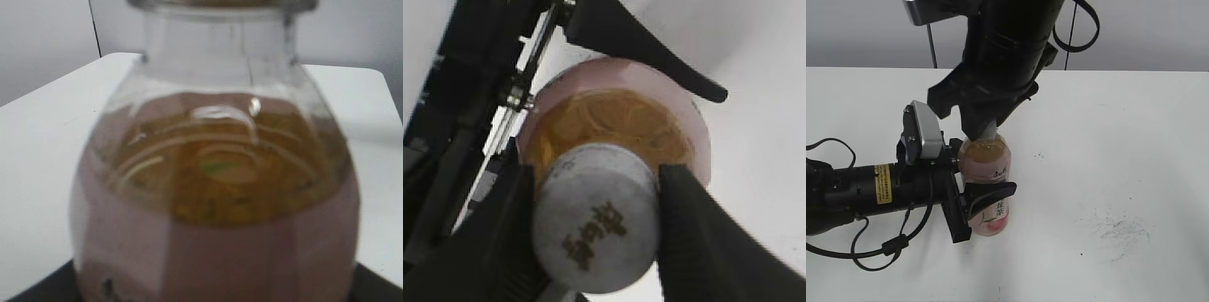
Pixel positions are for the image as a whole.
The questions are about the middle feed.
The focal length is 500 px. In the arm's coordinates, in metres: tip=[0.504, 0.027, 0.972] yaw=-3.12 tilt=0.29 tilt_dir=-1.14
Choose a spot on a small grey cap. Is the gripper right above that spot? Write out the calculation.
Small grey cap: pixel (595, 216)
Spot straight below the gripper: (598, 205)
Error right in the image ≈ 0.001 m
Error up in the image ≈ 0.003 m
Image right, in the arm's axes = (cos(yaw), sin(yaw)) = (cos(-3.12), sin(-3.12)) = (-1.000, -0.022)
Image up, in the arm's axes = (-sin(yaw), cos(yaw)) = (0.022, -1.000)
Move = error right × image right + error up × image up = 0.001 × (-1.000, -0.022) + 0.003 × (0.022, -1.000) = (-0.001, -0.003) m
New position = tip + move = (0.504, 0.027) + (-0.001, -0.003) = (0.503, 0.024) m
Length of the move = √((-0.001)² + (-0.003)²) = 0.003 m
Lined up (within 0.02 m)? 0.003 < 0.02, so yes
